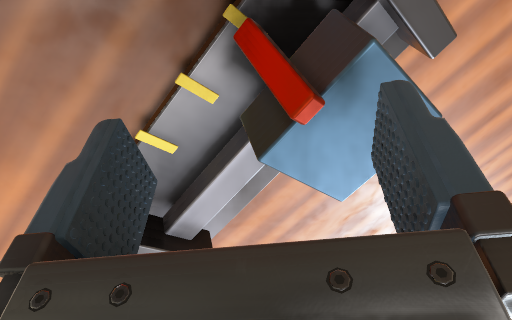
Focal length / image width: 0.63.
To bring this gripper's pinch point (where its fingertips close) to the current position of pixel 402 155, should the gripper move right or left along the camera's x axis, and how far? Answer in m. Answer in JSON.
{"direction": "right", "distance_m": 0.045}

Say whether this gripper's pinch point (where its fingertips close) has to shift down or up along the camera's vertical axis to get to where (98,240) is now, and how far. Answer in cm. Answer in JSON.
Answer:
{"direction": "down", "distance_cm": 3.4}

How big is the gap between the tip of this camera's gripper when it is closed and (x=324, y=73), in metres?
0.046

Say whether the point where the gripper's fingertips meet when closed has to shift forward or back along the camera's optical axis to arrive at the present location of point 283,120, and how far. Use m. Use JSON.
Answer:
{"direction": "forward", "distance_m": 0.024}

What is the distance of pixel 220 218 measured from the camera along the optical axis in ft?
1.013

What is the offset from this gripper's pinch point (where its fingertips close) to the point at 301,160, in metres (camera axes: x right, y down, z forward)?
(0.024, 0.009, 0.036)

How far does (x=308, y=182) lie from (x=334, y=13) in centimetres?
8.7

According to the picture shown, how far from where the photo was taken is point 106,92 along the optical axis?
0.702 feet

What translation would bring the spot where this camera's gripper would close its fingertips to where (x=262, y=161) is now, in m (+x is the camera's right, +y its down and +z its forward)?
(0.004, 0.009, 0.029)

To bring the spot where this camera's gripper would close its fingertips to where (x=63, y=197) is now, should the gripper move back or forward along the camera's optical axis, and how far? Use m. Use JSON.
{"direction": "back", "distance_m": 0.035}

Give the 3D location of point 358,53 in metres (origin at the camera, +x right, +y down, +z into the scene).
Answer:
(0.043, -0.044, 0.135)

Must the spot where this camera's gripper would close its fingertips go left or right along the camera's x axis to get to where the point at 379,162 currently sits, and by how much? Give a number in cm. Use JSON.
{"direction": "right", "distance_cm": 4.8}

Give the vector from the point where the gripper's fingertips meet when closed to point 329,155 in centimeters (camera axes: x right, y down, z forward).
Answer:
(4.0, 0.6, 3.9)

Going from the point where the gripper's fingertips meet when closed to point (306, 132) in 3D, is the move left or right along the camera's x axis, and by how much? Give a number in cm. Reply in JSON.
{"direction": "right", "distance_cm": 2.5}

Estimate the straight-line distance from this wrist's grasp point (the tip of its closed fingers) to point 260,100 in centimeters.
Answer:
5.1

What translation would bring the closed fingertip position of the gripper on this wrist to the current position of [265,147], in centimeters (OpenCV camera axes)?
(0.6, 0.3, 2.7)

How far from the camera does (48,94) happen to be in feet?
0.672

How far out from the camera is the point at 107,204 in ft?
0.353

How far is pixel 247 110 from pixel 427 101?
93 millimetres

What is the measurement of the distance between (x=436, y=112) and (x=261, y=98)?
9.2cm
